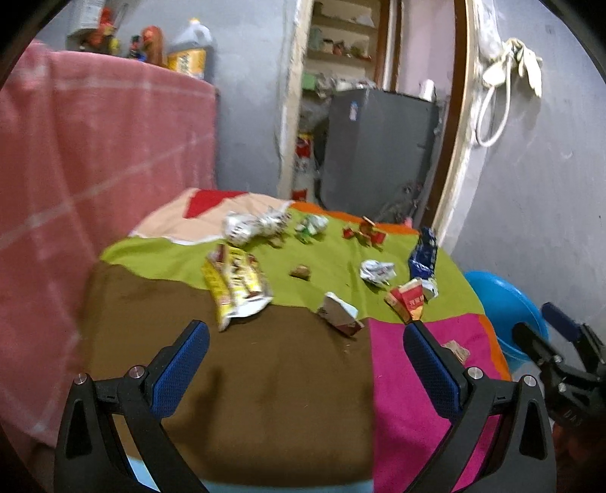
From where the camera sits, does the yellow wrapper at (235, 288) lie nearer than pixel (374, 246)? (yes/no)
yes
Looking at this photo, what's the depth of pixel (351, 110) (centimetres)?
roughly 102.4 centimetres
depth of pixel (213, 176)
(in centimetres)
roughly 58.1 centimetres
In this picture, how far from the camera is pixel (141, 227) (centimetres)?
roughly 23.1 centimetres
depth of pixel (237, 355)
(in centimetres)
roughly 15.1 centimetres
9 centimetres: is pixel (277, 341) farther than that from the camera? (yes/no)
yes
